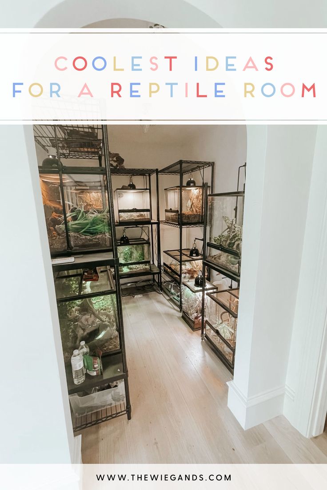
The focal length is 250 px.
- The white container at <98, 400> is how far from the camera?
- 5.1 feet.
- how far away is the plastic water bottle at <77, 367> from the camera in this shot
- 4.5 feet.
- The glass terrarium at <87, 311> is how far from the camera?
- 5.2 feet.
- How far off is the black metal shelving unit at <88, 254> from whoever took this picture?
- 4.6 feet.
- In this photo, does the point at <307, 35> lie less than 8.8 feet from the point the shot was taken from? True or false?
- True.
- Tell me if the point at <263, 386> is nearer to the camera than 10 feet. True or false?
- True.
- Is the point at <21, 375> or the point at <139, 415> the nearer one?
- The point at <21, 375>.
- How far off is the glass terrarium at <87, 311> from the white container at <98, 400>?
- 1.8 feet.
